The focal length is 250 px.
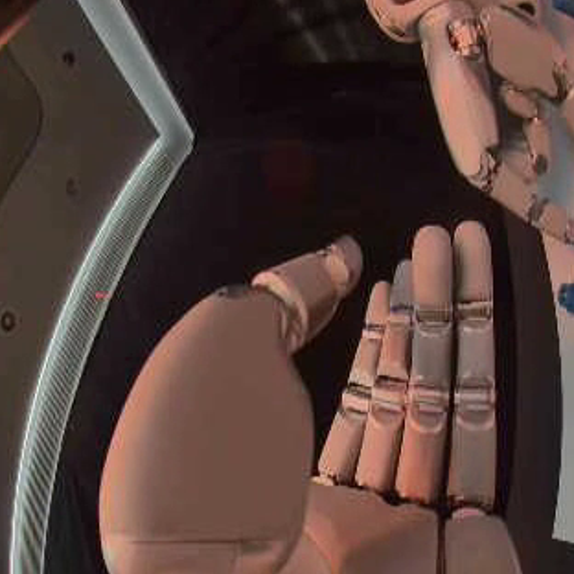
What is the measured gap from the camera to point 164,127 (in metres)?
1.641

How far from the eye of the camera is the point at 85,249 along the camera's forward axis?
47.99 inches

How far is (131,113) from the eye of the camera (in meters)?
1.430

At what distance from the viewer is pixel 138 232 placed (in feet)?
5.032

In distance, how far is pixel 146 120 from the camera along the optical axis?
1.528 metres
